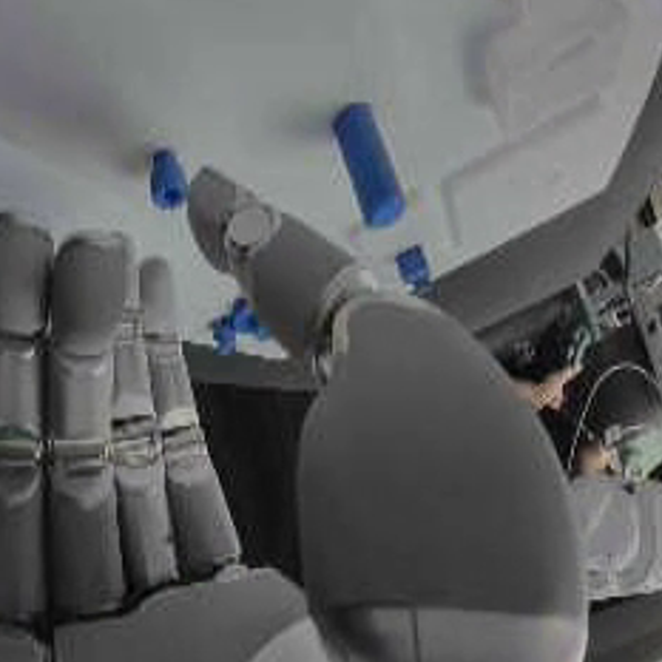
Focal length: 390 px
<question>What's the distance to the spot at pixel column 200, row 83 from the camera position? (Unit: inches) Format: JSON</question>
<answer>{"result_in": 4.7}</answer>
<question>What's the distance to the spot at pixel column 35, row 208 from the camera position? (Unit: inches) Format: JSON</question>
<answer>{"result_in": 5.0}</answer>
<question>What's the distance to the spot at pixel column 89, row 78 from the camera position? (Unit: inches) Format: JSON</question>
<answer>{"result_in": 3.8}</answer>
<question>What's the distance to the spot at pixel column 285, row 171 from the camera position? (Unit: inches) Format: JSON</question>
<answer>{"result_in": 7.1}</answer>
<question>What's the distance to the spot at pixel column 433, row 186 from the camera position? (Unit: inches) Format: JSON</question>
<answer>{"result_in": 9.2}</answer>
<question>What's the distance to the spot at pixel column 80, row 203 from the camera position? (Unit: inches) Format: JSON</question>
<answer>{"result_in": 5.4}</answer>
